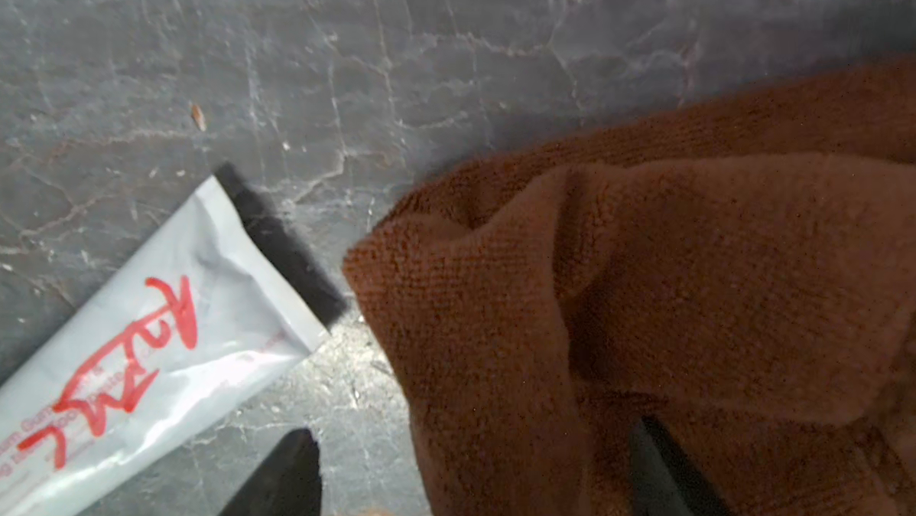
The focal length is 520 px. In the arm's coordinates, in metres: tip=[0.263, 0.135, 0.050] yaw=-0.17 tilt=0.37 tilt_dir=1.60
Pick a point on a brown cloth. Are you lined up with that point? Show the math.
Brown cloth: at (788, 269)
Spot straight below the gripper: (473, 480)
Error right in the picture ≈ 0.051 m
Error up in the picture ≈ 0.040 m
Picture right, in the arm's axes = (cos(yaw), sin(yaw)) = (cos(-0.17), sin(-0.17)) = (0.986, -0.169)
Picture up, in the arm's axes = (-sin(yaw), cos(yaw)) = (0.169, 0.986)
Move = error right * picture right + error up * picture up = 0.051 * (0.986, -0.169) + 0.040 * (0.169, 0.986) = (0.057, 0.031) m
Goal = tip + move = (0.263, 0.135) + (0.057, 0.031) = (0.320, 0.166) m
Length of the move = sqrt(0.057^2 + 0.031^2) = 0.065 m
Lined up (within 0.02 m)? 0.065 >= 0.02, so no
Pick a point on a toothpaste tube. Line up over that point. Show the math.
Toothpaste tube: at (197, 324)
Spot straight below the gripper: (473, 480)
Error right in the picture ≈ -0.075 m
Error up in the picture ≈ 0.012 m
Picture right, in the arm's axes = (cos(yaw), sin(yaw)) = (cos(-0.17), sin(-0.17)) = (0.986, -0.169)
Picture up, in the arm's axes = (-sin(yaw), cos(yaw)) = (0.169, 0.986)
Move = error right * picture right + error up * picture up = -0.075 * (0.986, -0.169) + 0.012 * (0.169, 0.986) = (-0.072, 0.025) m
Goal = tip + move = (0.263, 0.135) + (-0.072, 0.025) = (0.191, 0.160) m
Length of the move = sqrt((-0.072)^2 + 0.025^2) = 0.076 m
Lined up before the move (within 0.02 m)? 0.076 >= 0.02, so no
